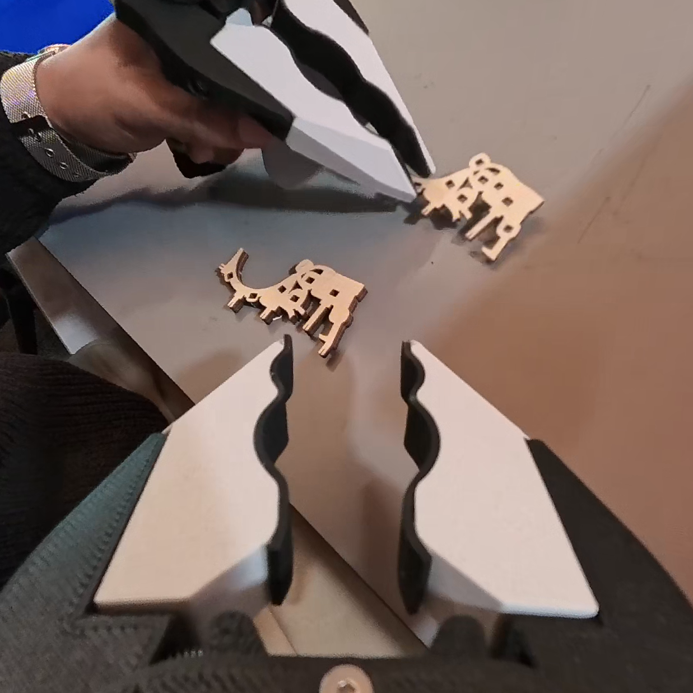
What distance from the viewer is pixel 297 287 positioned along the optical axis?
0.740ft

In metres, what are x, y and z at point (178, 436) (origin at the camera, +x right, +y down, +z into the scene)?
(-0.034, 0.019, 0.091)

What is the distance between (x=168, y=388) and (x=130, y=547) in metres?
0.208

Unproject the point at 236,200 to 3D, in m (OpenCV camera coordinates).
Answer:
(-0.066, -0.086, 0.281)

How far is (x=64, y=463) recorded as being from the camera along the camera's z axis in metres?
0.223

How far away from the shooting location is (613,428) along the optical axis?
151 mm

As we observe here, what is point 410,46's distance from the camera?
0.303 metres

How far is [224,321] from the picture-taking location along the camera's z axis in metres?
0.234

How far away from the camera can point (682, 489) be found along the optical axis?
13.6 centimetres

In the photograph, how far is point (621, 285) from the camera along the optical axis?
0.177 metres

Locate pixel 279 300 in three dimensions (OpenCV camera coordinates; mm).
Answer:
(-33, -21, 221)

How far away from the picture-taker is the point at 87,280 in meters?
0.289

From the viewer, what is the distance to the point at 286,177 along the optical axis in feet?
0.781
